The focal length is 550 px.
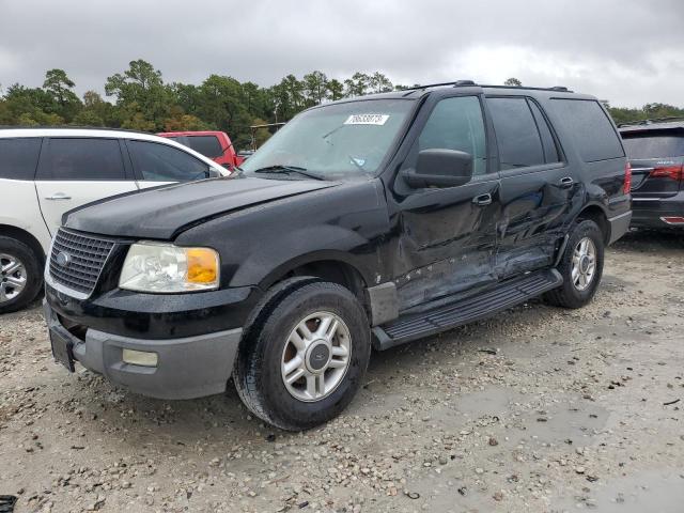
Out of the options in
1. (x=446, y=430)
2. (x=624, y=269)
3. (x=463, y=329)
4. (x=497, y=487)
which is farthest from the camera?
(x=624, y=269)

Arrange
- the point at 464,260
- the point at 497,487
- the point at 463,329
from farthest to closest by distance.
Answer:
the point at 463,329, the point at 464,260, the point at 497,487

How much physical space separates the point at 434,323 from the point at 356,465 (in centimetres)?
115

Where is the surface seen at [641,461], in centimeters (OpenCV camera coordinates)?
(144, 98, 264)

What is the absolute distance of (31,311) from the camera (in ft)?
17.2

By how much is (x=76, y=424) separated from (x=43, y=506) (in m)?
0.74

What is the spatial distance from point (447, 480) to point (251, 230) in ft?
4.88

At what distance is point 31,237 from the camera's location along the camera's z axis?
5250 millimetres

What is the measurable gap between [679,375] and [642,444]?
1054 millimetres

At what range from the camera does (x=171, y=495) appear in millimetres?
2486

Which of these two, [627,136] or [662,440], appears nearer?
[662,440]

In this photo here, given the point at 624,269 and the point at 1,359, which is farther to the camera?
the point at 624,269

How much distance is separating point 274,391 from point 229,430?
0.51m

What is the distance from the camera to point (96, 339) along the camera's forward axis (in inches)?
104

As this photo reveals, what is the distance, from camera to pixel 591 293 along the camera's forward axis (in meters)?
5.10

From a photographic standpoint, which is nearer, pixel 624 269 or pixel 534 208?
pixel 534 208

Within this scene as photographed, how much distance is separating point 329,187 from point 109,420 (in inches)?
72.2

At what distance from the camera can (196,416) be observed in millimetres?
3209

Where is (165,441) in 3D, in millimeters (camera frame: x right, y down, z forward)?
(-942, 987, 2938)

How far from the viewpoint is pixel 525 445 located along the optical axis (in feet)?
9.22

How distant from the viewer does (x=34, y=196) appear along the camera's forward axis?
5234mm

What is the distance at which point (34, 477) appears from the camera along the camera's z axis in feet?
8.67

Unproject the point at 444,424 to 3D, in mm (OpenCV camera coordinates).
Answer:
(560, 924, 3029)
